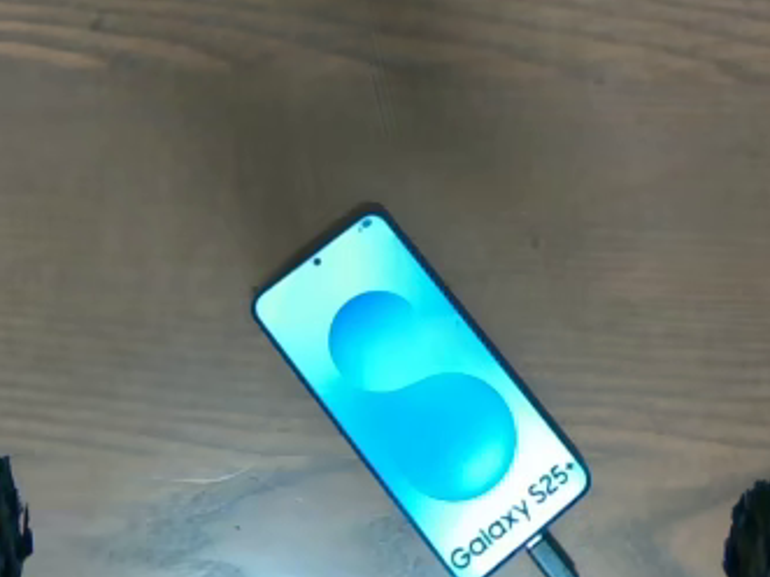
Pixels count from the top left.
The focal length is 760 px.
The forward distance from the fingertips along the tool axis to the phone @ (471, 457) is 19 centimetres.
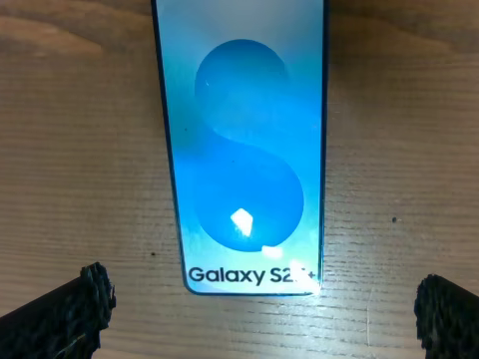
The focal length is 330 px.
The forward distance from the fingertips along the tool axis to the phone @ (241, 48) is 8 centimetres.
